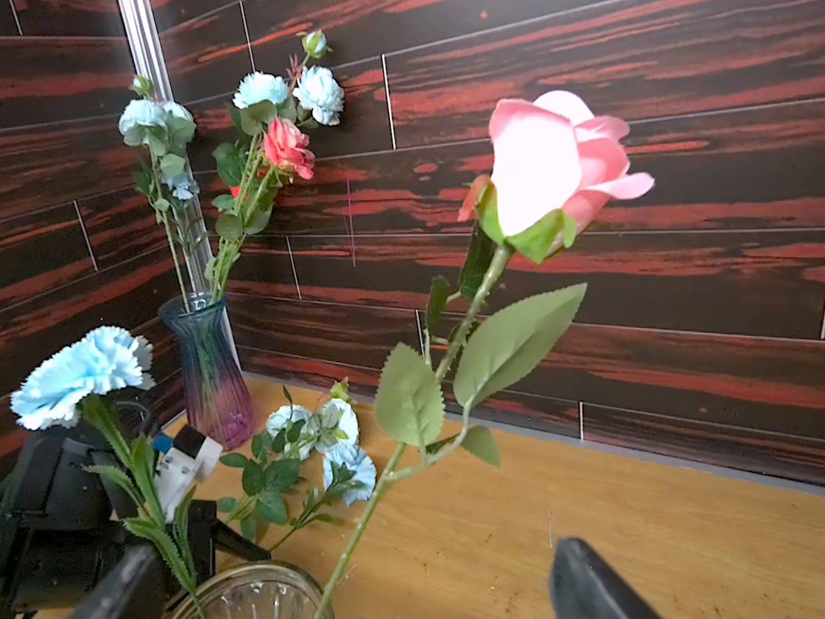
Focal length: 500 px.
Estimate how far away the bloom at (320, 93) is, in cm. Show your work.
Physical size ≈ 6.7 cm
Endpoints: (302, 73), (339, 113)
Size in the image = sqrt((339 - 302)^2 + (113 - 73)^2) = 54 px
Depth = focal length * physical size / size in the image = 500 * 6.7 / 54 = 62.0 cm
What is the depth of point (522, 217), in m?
0.205
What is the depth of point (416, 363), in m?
0.215
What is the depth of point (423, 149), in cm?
65.6
